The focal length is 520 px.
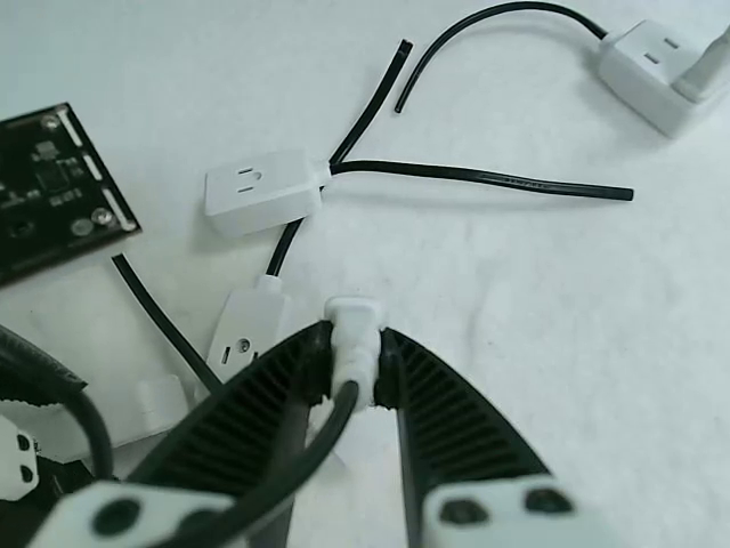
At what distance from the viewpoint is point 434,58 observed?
0.262 m

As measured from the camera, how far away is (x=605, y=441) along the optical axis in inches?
7.55

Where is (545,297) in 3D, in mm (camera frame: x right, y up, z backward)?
(77, -12, -213)

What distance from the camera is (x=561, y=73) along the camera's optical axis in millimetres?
248

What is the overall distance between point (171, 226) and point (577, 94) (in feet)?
0.665

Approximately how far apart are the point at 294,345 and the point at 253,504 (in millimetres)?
53

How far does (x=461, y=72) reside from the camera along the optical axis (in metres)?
0.257

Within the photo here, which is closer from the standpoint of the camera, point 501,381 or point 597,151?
point 501,381

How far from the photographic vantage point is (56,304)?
0.816ft

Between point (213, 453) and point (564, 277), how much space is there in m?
0.170

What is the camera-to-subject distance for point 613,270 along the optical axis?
0.697 feet

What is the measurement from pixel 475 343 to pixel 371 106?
12.3cm

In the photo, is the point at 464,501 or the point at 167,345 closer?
the point at 464,501

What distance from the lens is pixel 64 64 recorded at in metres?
0.303

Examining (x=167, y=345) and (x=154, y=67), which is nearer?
(x=167, y=345)

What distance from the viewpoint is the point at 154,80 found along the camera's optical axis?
0.287m

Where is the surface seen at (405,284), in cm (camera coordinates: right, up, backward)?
(2.0, -0.8, -22.4)

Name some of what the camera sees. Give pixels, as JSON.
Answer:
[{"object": "plug", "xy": [350, 315]}]
